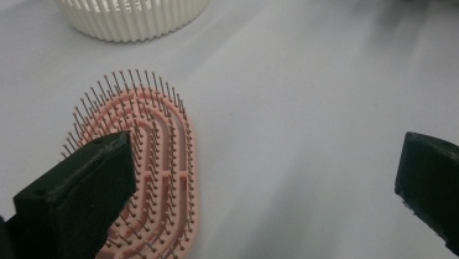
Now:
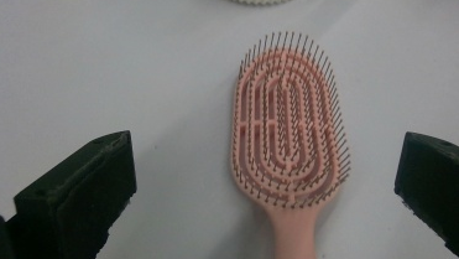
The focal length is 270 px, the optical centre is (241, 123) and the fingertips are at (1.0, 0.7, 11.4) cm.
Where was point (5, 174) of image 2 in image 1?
out of view
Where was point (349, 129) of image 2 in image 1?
[216, 172]
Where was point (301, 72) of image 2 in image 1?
[157, 113]
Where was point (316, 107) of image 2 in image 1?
[171, 151]
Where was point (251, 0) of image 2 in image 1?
[120, 38]
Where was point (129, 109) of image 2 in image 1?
out of view
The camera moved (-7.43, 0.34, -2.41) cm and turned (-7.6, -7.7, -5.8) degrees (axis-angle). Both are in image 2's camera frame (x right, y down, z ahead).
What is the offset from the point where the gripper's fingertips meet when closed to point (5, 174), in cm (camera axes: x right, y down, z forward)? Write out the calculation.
Same point in image 1: out of view, so can't triangulate
Depth ≈ 18.0 cm
Right of the camera ≈ -15.9 cm
Down from the camera ≈ 3.4 cm
From the fingertips = (right, down, depth) − fingertips = (-15.9, 3.4, 18.0) − (1.0, 0.7, 11.4) = (-16.9, 2.7, 6.6) cm
Between the fingers? no
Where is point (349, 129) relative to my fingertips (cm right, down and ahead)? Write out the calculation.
Same point in image 1: (216, 172)
Lens distortion: small
With the camera's turn undone = (216, 172) rotated by (7.6, 7.7, 5.8) degrees = (250, 135)
Parallax in x = 250 − 349 = -99 px
Pixels from centre = 250 − 241 = 9 px
Depth = (focal length × move right − pixels from centre × move ahead) ÷ parallax = (270 × (-7.43) − 9 × (-2.41)) ÷ (-99) = (-2006.1 − (-21.69)) ÷ (-99) = -1984.41 ÷ (-99) = 20.0 cm
Right of the camera = (x − centre x) × depth ÷ focal length = (349 − 241) × 20.0 ÷ 270 = 8.0 cm
Down from the camera = (y − centre y) × depth ÷ focal length = (129 − 123) × 20.0 ÷ 270 = 0.4 cm
From the fingertips = (right, down, depth) − fingertips = (8.0, 0.4, 20.0) − (1.0, 0.7, 11.4) = (7.0, -0.3, 8.6) cm
Between the fingers? no
